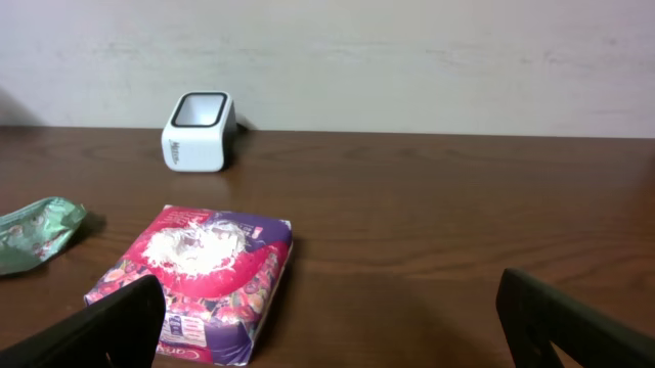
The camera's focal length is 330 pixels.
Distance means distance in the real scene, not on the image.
Q1. What's the length of the vector from point (456, 251) to point (309, 85)?
A1. 36.5 cm

Q2. For this image, determine the depth of point (309, 85).
A2. 56.7 cm

Q3. Need to know if point (410, 259) is further from the camera than point (98, 182). Write 1 for yes and 0 for no.
A3. 0

